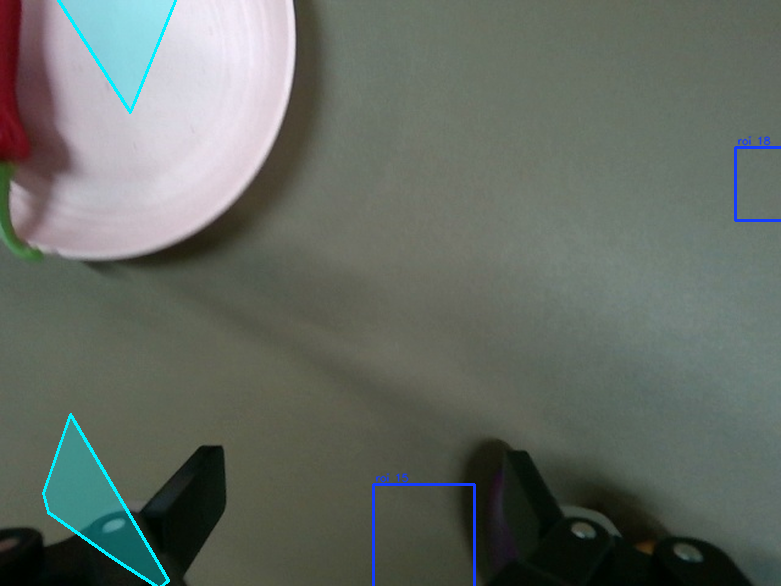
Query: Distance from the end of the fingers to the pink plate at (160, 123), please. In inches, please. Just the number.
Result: 7.6
